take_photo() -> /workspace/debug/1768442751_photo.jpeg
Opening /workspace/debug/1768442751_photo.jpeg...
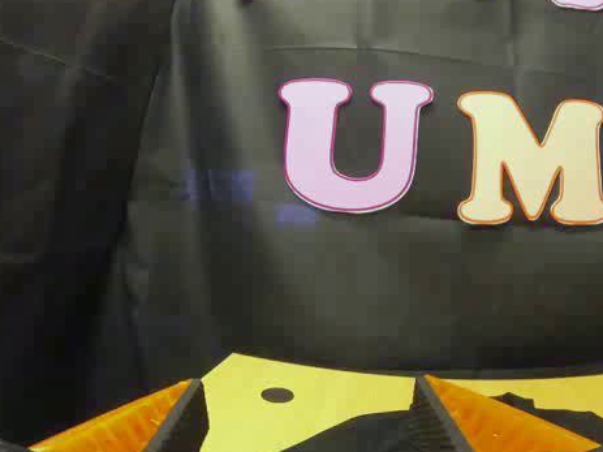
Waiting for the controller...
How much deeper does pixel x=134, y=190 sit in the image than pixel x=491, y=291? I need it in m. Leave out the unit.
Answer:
0.139
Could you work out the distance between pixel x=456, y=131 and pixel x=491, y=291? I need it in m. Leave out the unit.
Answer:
0.360
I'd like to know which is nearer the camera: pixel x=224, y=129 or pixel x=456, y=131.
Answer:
pixel x=456, y=131
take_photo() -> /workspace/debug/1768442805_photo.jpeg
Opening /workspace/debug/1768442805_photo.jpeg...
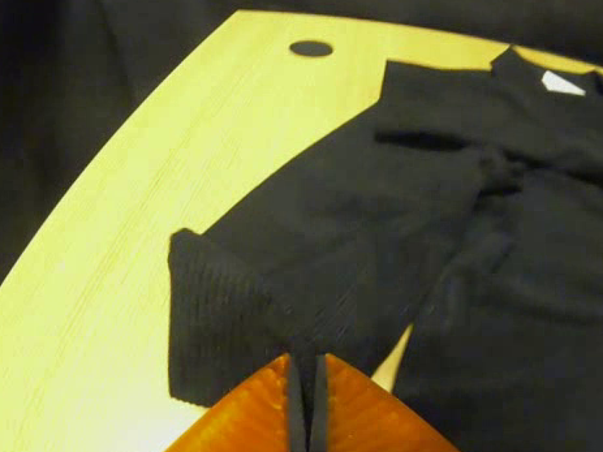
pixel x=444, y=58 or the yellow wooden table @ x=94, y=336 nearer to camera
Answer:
yellow wooden table @ x=94, y=336
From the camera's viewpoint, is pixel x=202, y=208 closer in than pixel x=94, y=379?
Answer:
No.
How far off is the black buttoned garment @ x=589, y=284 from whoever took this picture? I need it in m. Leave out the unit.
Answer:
0.206
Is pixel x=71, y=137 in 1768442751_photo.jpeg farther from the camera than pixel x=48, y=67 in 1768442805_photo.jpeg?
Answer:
Yes.
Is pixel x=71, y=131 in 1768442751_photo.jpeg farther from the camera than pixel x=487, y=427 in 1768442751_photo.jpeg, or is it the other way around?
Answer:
pixel x=71, y=131 in 1768442751_photo.jpeg
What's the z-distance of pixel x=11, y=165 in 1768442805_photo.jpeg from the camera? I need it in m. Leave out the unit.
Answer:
0.459
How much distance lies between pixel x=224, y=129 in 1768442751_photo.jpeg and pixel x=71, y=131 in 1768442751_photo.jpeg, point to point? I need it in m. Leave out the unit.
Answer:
0.325
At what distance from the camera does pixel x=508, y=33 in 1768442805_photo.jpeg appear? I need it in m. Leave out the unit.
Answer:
0.562
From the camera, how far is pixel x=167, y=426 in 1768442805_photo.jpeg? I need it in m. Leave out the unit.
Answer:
0.160
